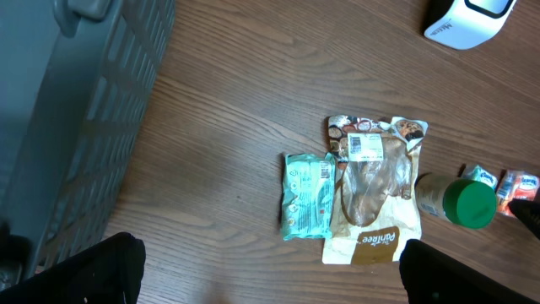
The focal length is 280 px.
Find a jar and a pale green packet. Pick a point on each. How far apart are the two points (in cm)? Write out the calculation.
Jar: at (458, 199), depth ≈ 36.2 cm
Pale green packet: at (310, 169), depth ≈ 38.1 cm
Gap in the image plane ≈ 20.0 cm
Depth gap = 38.1 − 36.2 = 1.9 cm
Straight-line distance = √(gap in the image plane² + depth gap²) = √(20.0² + 1.9²) = 20.1 cm
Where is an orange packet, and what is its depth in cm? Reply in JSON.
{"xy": [518, 187], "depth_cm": 45.4}
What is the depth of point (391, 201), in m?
0.41
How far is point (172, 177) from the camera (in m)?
0.37
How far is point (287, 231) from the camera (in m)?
0.37
